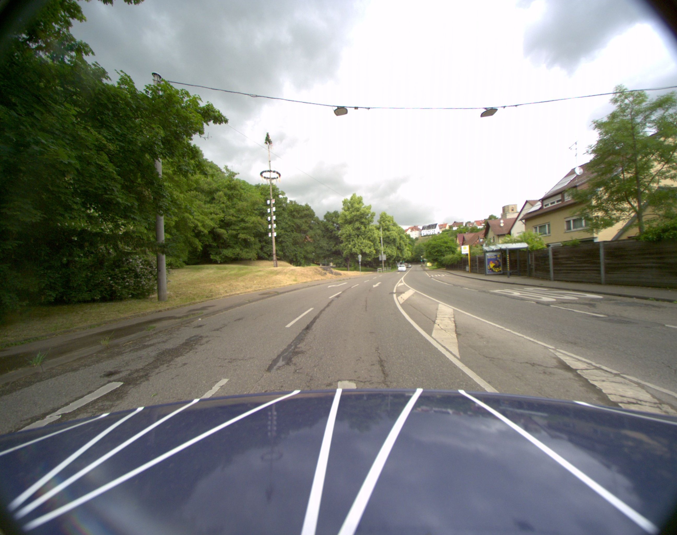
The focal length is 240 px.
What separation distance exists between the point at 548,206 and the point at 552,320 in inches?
1124

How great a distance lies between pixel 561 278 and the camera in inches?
540

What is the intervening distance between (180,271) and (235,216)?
18.0 metres

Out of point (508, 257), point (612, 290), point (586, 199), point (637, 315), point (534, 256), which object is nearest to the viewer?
point (637, 315)

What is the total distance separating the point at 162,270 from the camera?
33.2ft

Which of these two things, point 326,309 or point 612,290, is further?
point 612,290

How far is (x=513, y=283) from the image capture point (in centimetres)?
1530

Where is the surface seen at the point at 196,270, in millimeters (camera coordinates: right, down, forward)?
(-14944, 30, 24682)

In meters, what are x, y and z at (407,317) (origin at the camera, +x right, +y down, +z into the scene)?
(2.13, 1.50, 7.52)

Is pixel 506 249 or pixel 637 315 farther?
pixel 506 249

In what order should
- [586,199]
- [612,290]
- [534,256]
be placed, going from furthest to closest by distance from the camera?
1. [534,256]
2. [586,199]
3. [612,290]

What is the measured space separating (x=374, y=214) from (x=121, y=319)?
41.2 m

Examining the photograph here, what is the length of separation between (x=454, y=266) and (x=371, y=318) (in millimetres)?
37958

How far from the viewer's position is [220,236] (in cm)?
3934

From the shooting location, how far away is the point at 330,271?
3097 cm

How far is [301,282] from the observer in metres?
22.8

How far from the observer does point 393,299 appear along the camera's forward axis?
11.6 meters

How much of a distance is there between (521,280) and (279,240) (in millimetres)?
39227

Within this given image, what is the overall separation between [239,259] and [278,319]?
130 ft

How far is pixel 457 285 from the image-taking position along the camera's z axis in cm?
1781

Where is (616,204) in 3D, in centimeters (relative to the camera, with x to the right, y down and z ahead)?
(1318, -315, 1134)

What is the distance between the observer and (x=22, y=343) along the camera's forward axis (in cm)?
554

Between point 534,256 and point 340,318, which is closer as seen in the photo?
point 340,318
